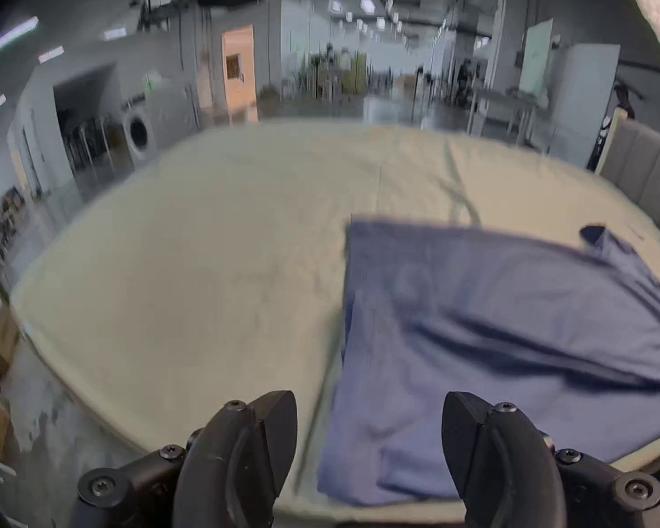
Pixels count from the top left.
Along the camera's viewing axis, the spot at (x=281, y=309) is 25 centimetres out.
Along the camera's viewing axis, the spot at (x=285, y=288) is 27 centimetres out.
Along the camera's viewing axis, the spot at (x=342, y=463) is 15 centimetres out.
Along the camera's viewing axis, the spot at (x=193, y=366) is 21 centimetres out.
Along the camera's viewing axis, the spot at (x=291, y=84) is 533 centimetres out.
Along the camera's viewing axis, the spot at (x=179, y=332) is 24 centimetres out.
